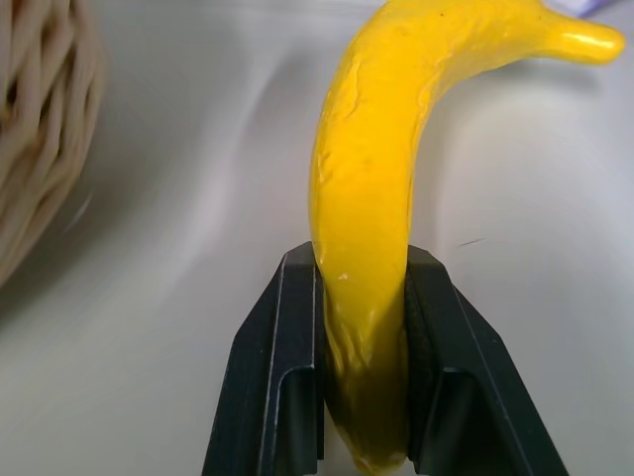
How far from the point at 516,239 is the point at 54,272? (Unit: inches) 5.3 inches
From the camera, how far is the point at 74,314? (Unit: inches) 4.0 inches
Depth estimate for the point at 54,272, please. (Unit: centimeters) 10.6 centimeters
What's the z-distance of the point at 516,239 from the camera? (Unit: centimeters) 11.9 centimeters
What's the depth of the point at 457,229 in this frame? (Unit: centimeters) 11.9 centimeters
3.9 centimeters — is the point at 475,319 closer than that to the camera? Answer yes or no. no
